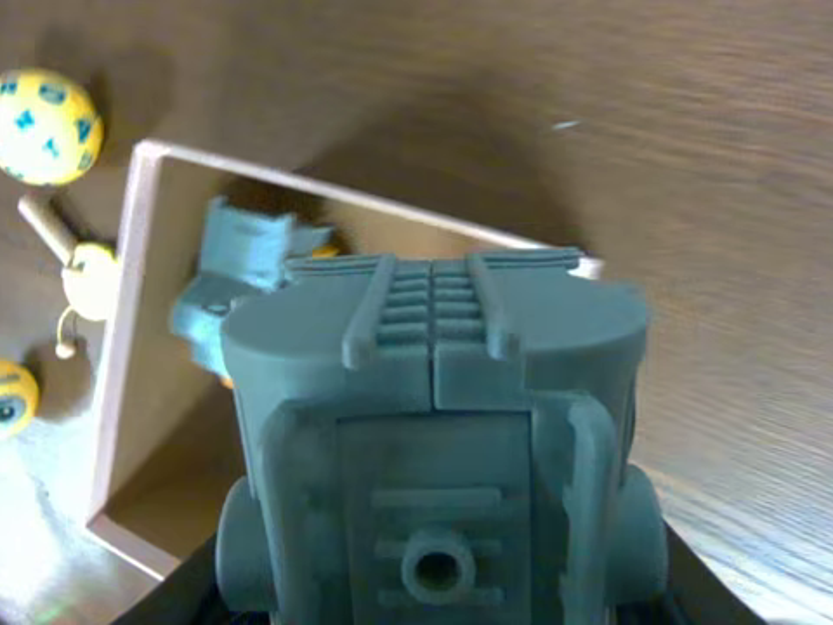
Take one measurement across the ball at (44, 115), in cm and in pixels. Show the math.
Actual span ≈ 6.8 cm
Opposite edges: (14, 177), (64, 77)
Span in pixels = √((64 - 14)² + (177 - 77)²) = 112 px
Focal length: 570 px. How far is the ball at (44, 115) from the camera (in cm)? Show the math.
Depth = focal length · actual span / span in pixels = 570 · 6.8 / 112 = 34.6 cm
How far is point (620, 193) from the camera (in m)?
0.265
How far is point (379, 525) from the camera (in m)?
0.060
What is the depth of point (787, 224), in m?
0.241
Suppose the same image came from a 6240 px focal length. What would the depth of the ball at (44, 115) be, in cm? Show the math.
Depth = focal length · actual span / span in pixels = 6240 · 6.8 / 112 = 378.9 cm
